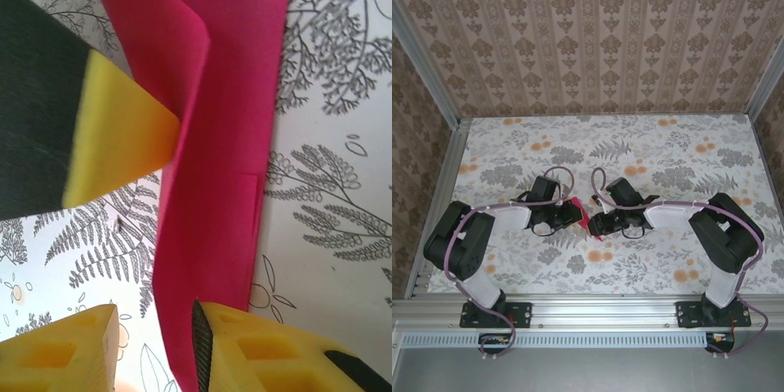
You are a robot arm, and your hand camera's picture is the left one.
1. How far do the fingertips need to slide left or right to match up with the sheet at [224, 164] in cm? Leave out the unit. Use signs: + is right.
2.3
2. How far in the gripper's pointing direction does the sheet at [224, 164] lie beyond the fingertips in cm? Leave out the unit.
3.4
